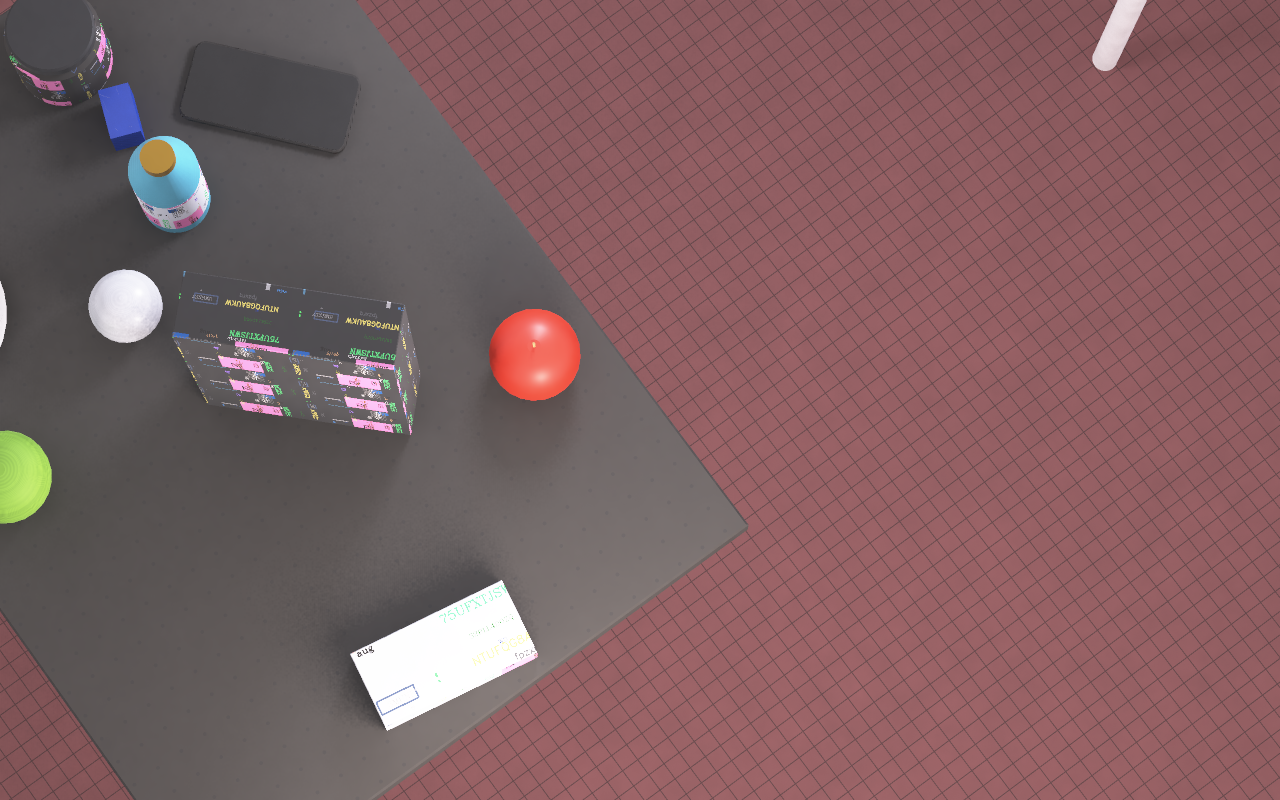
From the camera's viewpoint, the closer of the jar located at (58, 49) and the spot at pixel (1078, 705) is the jar located at (58, 49).
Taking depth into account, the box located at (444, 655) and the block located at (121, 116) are 0.56 meters apart.
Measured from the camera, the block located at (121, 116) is 3.40 meters away.
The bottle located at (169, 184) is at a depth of 3.30 meters.
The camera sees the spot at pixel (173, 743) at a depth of 3.33 meters.
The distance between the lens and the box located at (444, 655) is 3.31 meters.
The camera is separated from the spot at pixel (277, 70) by 3.44 meters.
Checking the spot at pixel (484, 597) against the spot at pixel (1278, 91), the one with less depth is the spot at pixel (484, 597).
